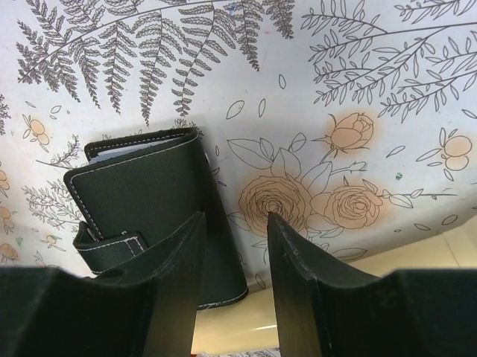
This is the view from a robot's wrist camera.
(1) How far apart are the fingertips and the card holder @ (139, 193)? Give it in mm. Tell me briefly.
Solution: The card holder @ (139, 193) sits 51mm from the gripper's fingertips.
